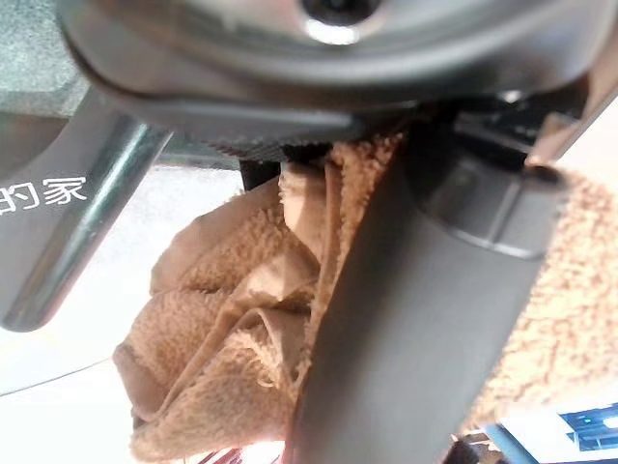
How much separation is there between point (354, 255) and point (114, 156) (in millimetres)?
258

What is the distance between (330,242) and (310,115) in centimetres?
3.2

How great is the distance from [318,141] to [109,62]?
41 mm

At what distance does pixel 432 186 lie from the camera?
0.194 feet

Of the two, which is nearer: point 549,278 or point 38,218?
point 549,278

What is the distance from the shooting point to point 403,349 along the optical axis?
66mm

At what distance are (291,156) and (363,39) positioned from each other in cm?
3.5

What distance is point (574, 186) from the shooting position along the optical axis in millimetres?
75

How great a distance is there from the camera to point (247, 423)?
9.2 centimetres

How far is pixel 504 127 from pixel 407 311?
0.134ft

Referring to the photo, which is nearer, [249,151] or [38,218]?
[249,151]

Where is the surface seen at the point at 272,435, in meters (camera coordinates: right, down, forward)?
(-0.015, 0.060, 0.093)

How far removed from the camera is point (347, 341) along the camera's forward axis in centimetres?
7.2

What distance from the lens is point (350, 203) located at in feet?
0.240

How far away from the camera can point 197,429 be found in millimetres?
93

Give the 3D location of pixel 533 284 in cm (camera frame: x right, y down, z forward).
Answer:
(4.5, 0.9, 6.3)

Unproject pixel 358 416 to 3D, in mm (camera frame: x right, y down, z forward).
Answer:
(9, 42, 72)

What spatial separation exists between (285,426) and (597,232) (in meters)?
0.107

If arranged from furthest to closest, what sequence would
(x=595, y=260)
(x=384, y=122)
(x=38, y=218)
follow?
(x=38, y=218) > (x=595, y=260) > (x=384, y=122)

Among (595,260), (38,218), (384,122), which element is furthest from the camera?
(38,218)

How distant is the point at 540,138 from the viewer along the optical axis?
0.177ft

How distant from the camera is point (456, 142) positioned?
0.185 ft

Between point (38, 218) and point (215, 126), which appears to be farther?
point (38, 218)
